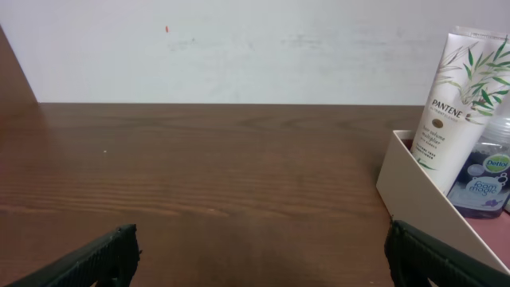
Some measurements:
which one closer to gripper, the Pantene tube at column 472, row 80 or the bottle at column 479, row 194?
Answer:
Measured against the Pantene tube at column 472, row 80 and the bottle at column 479, row 194, the gripper tips sit closer to the Pantene tube.
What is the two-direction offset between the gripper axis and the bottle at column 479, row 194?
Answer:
The in-plane displacement from the gripper axis to the bottle at column 479, row 194 amounts to 0.255 m right and 0.108 m down.
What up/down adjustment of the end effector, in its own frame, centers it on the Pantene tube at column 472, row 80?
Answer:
The up/down offset of the Pantene tube at column 472, row 80 from the tool axis, in the end effector's frame, is 0.024 m up.
